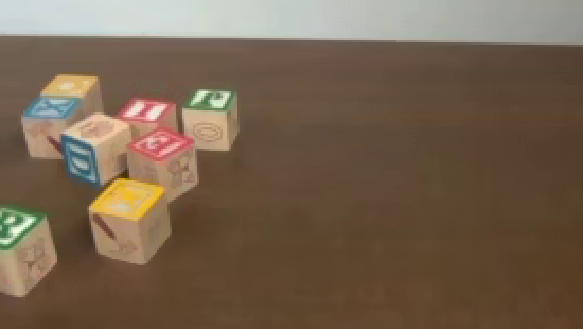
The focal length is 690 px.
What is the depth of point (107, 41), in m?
0.620
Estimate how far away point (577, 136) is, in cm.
48.9
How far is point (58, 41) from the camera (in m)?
0.619
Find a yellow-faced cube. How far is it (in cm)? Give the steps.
Position in the image: (128, 211)
Edges: (91, 212), (169, 229)
Apparent size = sqrt((169 - 91)**2 + (229 - 212)**2) = 80 px
True size ~ 4.3 cm
Depth = focal length * true size / apparent size = 690 * 4.3 / 80 = 37.1 cm
